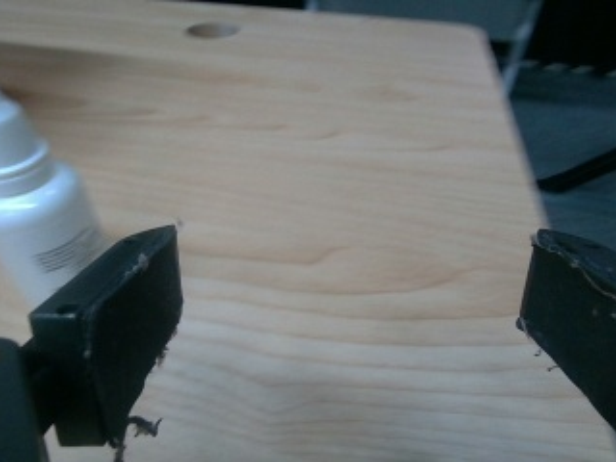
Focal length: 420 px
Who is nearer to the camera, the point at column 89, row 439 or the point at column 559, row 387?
point at column 89, row 439
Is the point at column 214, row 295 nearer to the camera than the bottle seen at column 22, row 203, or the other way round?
bottle seen at column 22, row 203
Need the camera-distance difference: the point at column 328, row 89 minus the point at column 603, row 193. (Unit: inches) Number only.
-33.4
